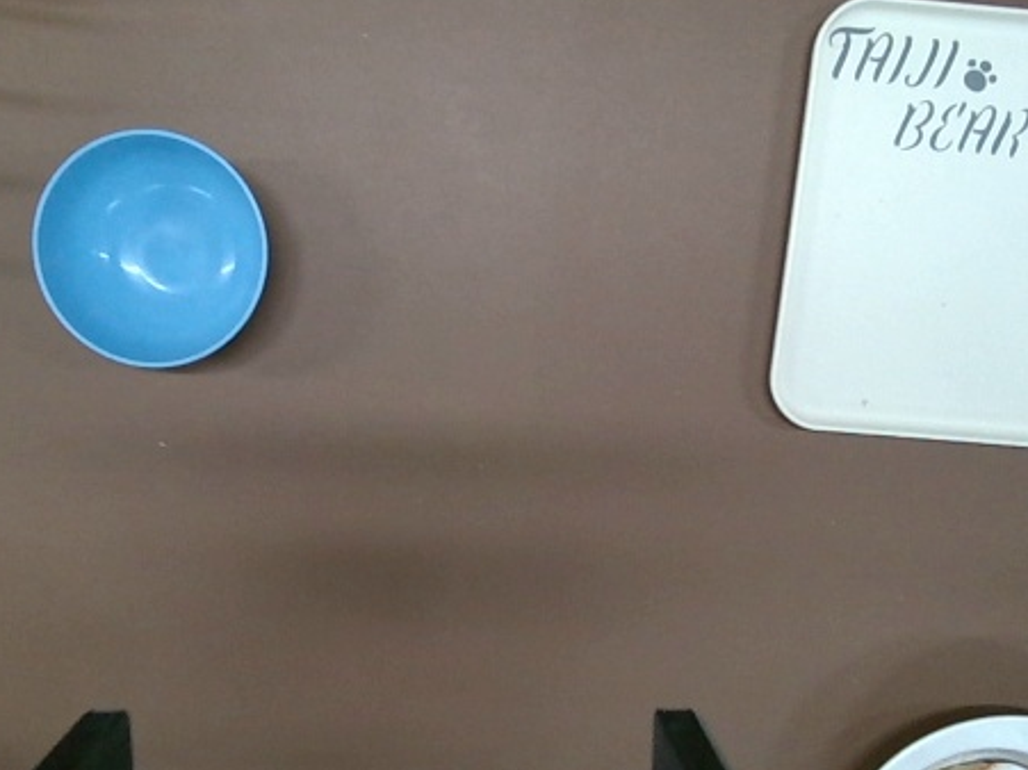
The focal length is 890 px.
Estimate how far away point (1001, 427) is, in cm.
56.7
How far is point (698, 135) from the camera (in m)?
0.542
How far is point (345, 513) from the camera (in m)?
0.577
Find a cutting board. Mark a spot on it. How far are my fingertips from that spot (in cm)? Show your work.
Where the fingertips would meet: pixel (396, 728), depth ≈ 16.4 cm
Cutting board: pixel (978, 295), depth ≈ 55.5 cm
Forward = object depth - fingertip depth = 55.5 - 16.4 = 39.1 cm
Right of the fingertips ≈ 34.4 cm
Down from the fingertips ≈ -12.6 cm
Distance = √(forward² + right² + down²) = √(39.1² + 34.4² + (-12.6)²) = 53.6 cm
